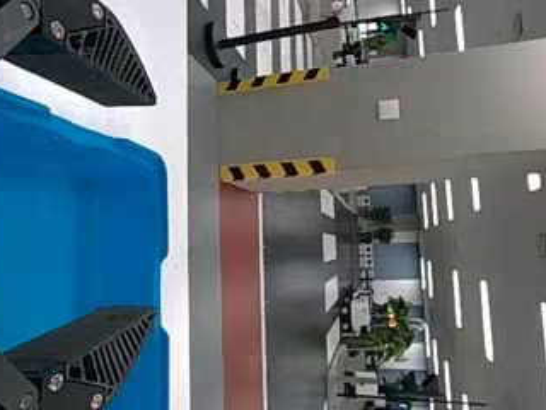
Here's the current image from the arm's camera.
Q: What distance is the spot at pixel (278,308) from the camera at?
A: The depth is 3.90 m.
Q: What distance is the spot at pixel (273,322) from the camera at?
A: The depth is 3.70 m.
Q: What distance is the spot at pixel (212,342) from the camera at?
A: The depth is 2.31 m.
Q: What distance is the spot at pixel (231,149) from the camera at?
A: The depth is 2.56 m.
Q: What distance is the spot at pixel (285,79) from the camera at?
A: The depth is 2.51 m.
